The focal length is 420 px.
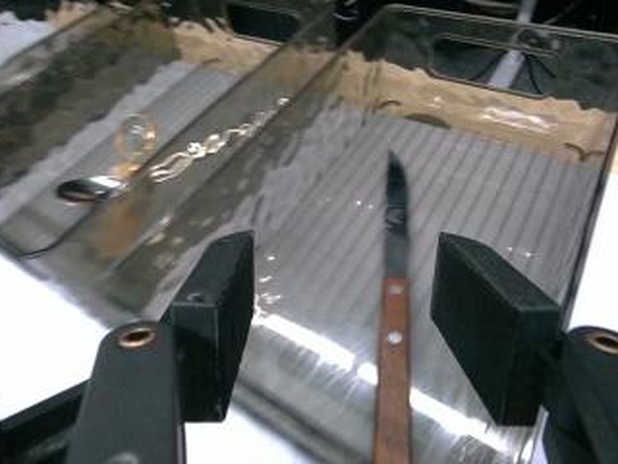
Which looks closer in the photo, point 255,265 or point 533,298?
point 533,298

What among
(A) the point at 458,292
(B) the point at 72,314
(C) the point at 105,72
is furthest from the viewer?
(C) the point at 105,72

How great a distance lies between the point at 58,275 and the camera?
19.1 centimetres

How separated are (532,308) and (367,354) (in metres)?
0.152

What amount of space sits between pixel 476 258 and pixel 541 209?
0.666 ft

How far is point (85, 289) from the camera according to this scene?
0.205 metres

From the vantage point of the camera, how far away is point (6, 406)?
215 mm

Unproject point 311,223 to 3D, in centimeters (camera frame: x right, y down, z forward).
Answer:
(0.2, -0.6, 26.8)

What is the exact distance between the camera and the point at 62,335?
23.7 cm

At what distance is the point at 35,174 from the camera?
1.032ft

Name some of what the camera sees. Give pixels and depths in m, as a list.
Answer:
- wood-handled table knife (394, 319): 0.220 m

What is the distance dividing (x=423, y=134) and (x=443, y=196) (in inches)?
2.48

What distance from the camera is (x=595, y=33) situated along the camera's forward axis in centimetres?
23.5

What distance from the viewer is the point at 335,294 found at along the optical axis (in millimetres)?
235

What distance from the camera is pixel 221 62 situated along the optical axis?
397mm

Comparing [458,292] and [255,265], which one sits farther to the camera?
[255,265]

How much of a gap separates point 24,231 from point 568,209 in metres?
0.361

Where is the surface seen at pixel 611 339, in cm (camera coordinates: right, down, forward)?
(4.8, 1.7, 6.7)
